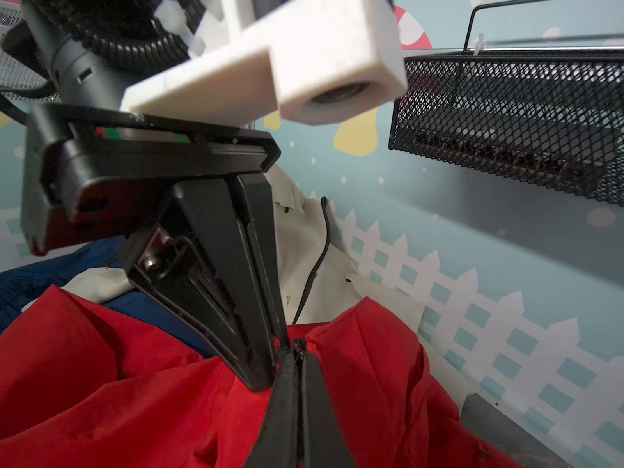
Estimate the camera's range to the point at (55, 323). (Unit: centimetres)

26.2 centimetres

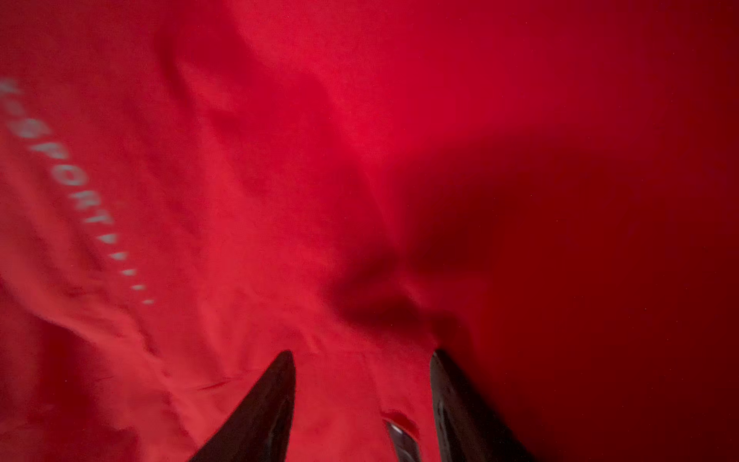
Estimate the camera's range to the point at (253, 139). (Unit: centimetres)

8.7 centimetres

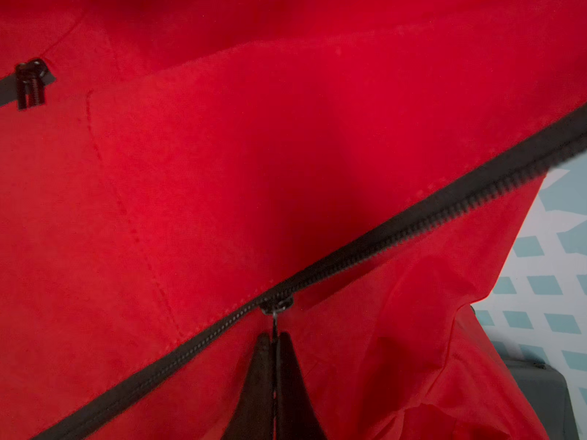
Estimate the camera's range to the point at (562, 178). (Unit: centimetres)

34.7 centimetres

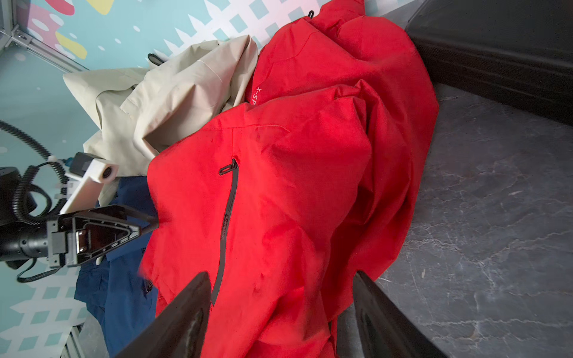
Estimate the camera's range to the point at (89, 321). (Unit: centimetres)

58.4 centimetres

